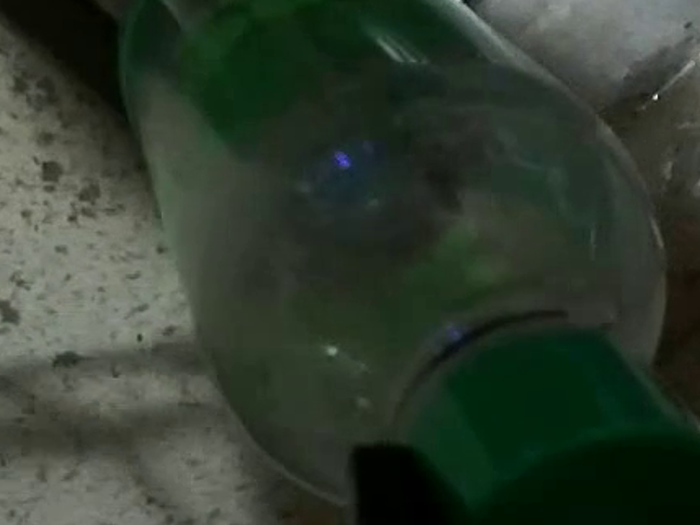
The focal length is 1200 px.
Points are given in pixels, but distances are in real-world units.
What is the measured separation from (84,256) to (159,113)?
0.190 meters

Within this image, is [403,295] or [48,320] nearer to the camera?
[403,295]

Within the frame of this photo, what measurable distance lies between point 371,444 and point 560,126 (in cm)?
6.2

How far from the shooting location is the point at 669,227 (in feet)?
1.691

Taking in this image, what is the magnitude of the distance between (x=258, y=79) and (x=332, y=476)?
0.076 m

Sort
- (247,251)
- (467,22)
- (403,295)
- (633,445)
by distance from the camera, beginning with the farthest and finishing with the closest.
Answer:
(467,22) → (247,251) → (403,295) → (633,445)

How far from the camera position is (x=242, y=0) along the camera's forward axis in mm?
249

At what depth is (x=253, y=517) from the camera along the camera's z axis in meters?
0.525

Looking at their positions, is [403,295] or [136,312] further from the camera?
[136,312]

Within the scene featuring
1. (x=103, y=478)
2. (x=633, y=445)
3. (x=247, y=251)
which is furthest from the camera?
(x=103, y=478)

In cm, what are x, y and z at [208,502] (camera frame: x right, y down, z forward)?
(-6.2, 10.5, 51.3)

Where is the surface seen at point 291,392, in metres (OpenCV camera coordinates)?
(-0.009, 0.020, 0.184)

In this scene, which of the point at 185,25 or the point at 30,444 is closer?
the point at 185,25

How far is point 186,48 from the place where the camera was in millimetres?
253

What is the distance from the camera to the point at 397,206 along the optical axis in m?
0.181

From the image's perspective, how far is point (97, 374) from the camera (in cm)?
46.1

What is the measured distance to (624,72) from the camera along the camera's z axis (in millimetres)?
500

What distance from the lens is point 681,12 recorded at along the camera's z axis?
1.638 ft

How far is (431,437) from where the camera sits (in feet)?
0.506

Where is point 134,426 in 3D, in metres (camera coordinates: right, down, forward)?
(-0.087, 0.067, 0.479)

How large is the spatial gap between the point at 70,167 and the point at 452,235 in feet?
0.871

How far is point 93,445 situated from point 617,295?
1.103 feet
